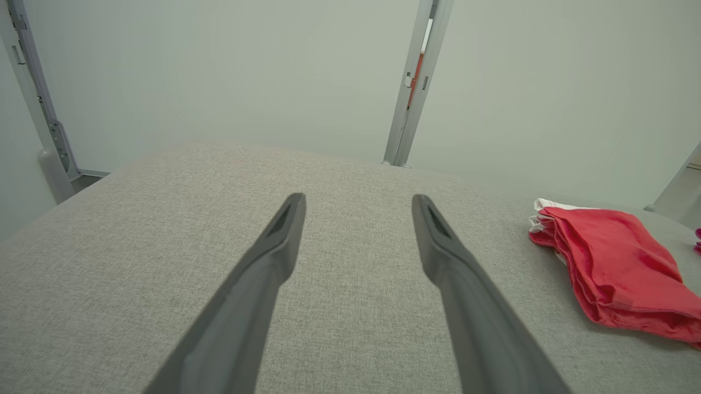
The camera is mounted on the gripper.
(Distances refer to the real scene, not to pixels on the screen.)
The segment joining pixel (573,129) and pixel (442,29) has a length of 50.8 centimetres.
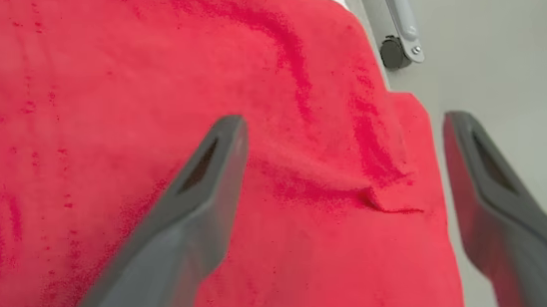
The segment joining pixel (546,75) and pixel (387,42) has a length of 62.9 centimetres.
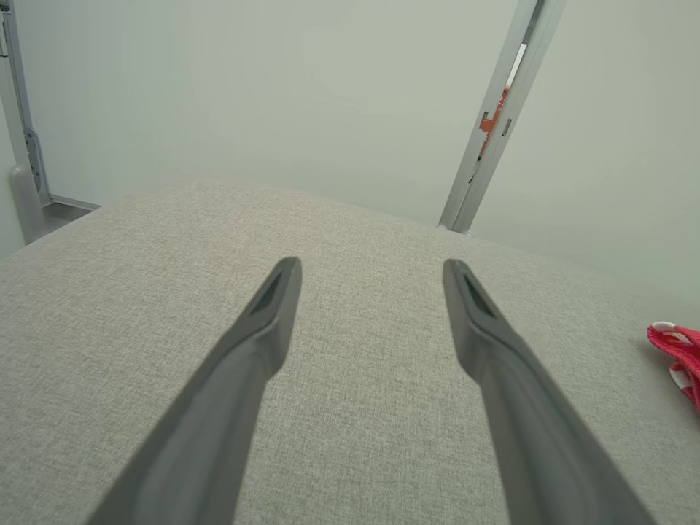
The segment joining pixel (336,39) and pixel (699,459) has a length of 75.4 centimetres.
